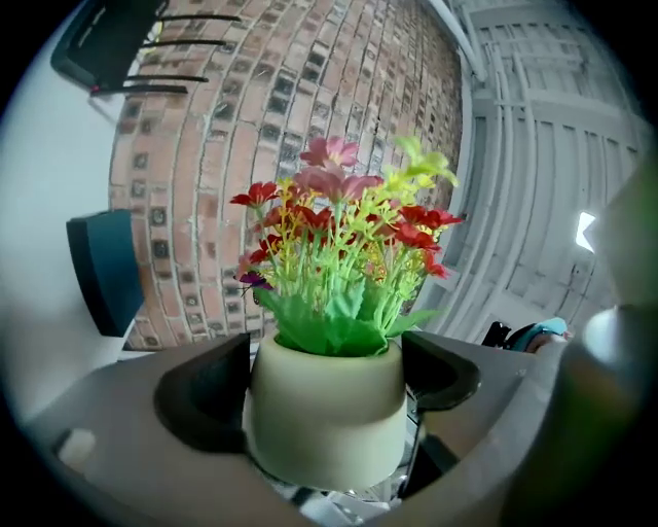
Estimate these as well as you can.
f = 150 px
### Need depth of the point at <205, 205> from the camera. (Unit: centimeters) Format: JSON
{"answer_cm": 29.5}

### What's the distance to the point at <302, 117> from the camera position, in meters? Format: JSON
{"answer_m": 0.324}

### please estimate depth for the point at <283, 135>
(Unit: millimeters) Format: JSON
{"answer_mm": 322}

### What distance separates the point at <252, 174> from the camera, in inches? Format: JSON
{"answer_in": 12.9}

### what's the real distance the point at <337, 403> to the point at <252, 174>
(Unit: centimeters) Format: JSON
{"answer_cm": 42.8}

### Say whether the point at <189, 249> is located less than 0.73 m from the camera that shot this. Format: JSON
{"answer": true}

